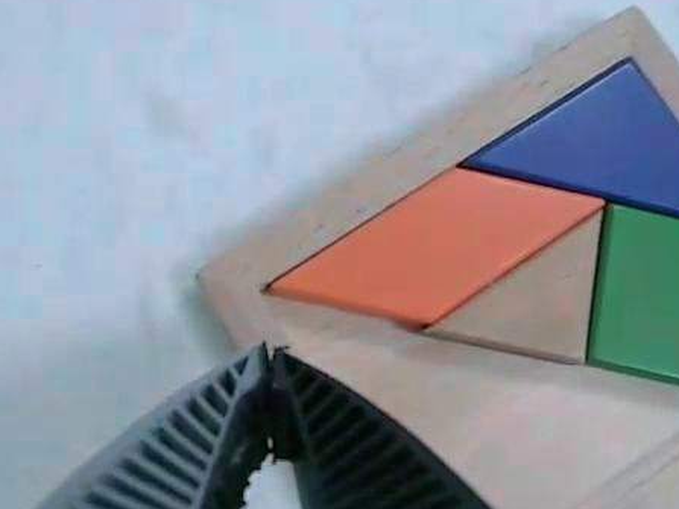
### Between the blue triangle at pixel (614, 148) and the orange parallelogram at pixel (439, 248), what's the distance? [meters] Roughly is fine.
The blue triangle at pixel (614, 148) and the orange parallelogram at pixel (439, 248) sit about 0.05 m from each other.

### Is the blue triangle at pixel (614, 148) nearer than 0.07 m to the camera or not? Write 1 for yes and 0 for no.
0

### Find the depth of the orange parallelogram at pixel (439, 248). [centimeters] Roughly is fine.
The orange parallelogram at pixel (439, 248) has a depth from the camera of 15 cm.

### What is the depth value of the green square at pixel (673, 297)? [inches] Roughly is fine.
The depth of the green square at pixel (673, 297) is 6 in.

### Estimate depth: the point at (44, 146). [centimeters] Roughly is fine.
Along the camera's viewing axis, the point at (44, 146) is 15 cm out.

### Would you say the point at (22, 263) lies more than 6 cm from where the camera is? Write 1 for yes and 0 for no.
1

